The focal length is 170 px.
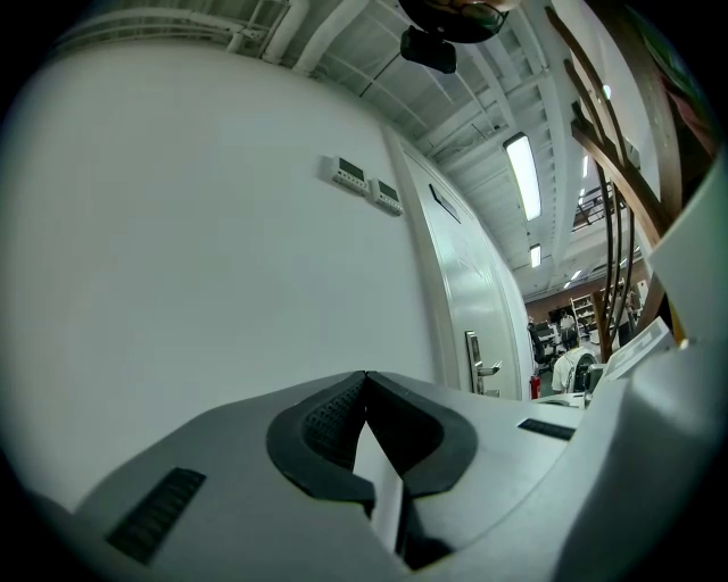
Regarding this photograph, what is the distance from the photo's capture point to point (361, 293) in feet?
0.86

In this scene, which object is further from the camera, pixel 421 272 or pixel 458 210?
pixel 458 210

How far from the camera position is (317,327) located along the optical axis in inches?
7.91

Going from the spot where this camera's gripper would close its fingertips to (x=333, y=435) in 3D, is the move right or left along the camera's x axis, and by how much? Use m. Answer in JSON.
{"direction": "left", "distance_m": 0.023}

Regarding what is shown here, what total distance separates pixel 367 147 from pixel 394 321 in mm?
561

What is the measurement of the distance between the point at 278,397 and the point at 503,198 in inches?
114.80

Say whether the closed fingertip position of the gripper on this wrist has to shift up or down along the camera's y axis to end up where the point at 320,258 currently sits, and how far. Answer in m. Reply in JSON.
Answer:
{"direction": "up", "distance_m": 0.097}

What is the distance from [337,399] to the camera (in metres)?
0.08

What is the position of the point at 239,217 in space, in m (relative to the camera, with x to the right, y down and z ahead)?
(-0.154, -0.089, 0.177)

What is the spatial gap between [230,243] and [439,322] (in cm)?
40.6

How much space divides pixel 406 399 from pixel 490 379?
0.74 metres

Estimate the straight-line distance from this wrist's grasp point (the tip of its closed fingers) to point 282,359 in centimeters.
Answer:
11.0

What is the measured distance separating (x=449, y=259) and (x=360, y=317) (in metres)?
0.48

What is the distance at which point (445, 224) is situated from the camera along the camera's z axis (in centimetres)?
68.7

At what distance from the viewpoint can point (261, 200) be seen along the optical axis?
20.1 cm

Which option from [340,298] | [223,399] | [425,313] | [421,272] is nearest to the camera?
[223,399]

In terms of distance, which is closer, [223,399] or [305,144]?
[223,399]

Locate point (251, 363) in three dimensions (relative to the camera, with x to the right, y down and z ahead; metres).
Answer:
(-0.110, 0.072, 0.144)

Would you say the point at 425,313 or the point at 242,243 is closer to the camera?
the point at 242,243

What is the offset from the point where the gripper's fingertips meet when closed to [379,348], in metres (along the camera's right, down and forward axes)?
(0.015, 0.035, 0.139)

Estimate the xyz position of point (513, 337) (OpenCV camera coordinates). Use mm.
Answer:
(1138, 362, 1040)

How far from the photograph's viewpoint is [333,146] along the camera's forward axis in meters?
0.36

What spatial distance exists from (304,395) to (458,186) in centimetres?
237.7

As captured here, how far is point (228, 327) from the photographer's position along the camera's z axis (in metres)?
0.14

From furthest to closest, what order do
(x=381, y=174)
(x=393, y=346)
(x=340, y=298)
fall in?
(x=381, y=174) → (x=393, y=346) → (x=340, y=298)

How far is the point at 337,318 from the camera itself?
22.2 centimetres

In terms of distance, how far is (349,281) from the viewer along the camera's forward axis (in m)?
0.26
